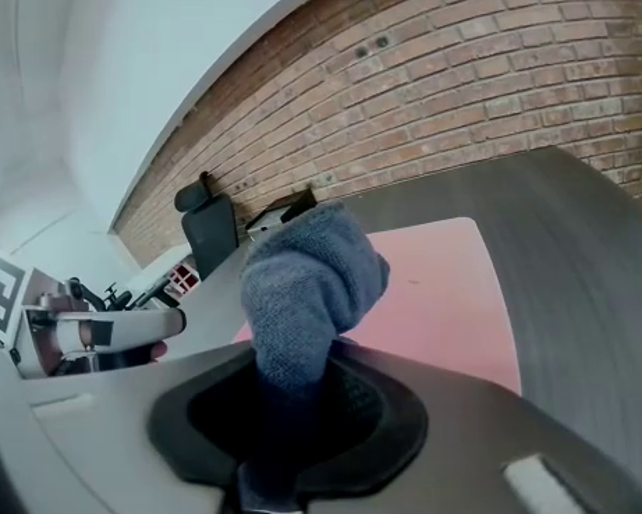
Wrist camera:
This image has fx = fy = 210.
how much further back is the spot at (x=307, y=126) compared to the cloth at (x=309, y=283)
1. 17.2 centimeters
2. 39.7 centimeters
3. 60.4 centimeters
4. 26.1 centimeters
3.
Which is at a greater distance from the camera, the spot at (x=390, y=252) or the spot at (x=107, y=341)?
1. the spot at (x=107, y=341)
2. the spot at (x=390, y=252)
2.
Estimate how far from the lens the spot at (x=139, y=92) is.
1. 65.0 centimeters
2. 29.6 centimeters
1.
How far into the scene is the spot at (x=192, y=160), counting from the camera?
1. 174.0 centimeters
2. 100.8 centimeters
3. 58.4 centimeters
2.
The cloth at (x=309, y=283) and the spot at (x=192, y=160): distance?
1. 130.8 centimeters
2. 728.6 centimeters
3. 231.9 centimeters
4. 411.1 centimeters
1.
